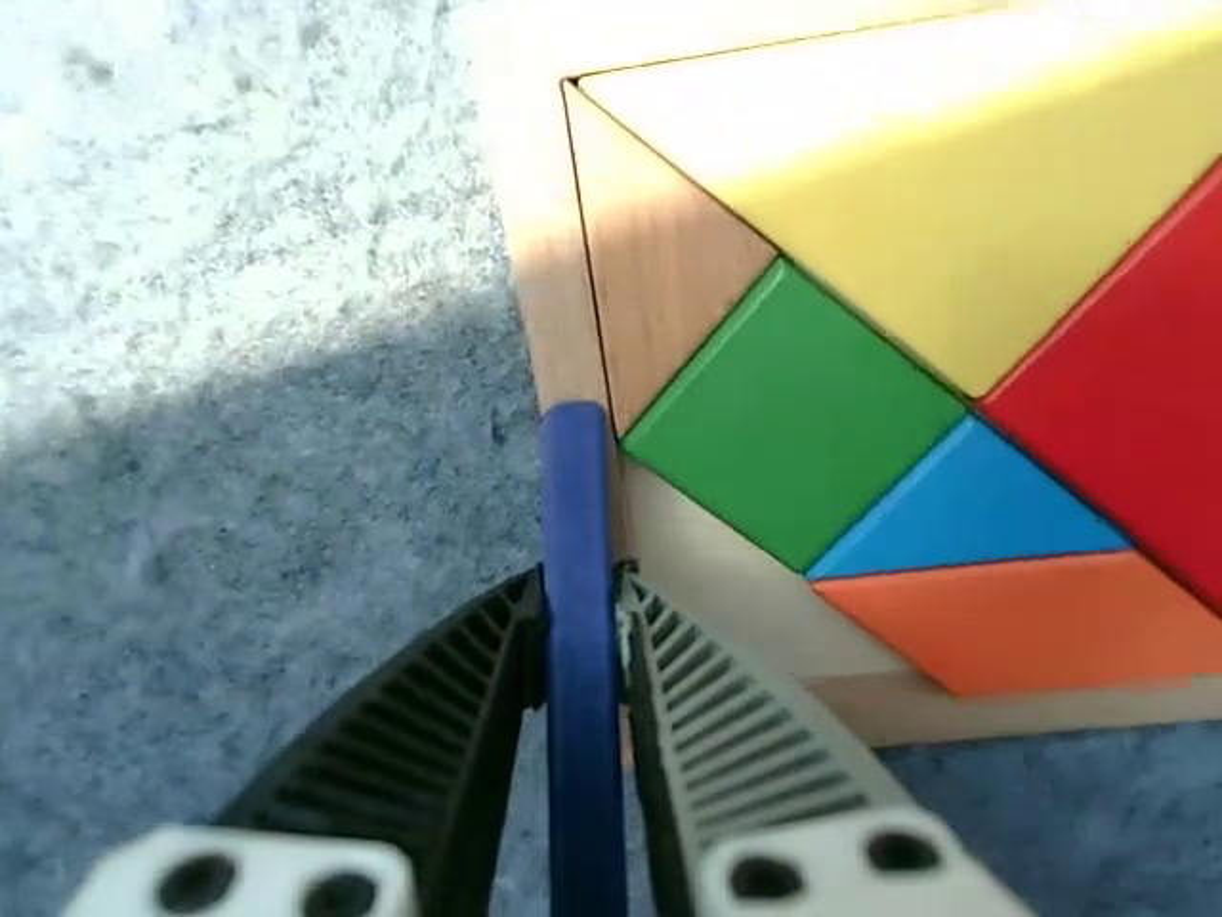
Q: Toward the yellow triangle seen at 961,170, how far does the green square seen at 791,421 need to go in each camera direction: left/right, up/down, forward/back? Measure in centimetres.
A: right by 1.8, then up by 3.0, then back by 1.4
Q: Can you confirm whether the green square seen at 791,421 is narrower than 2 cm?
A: no
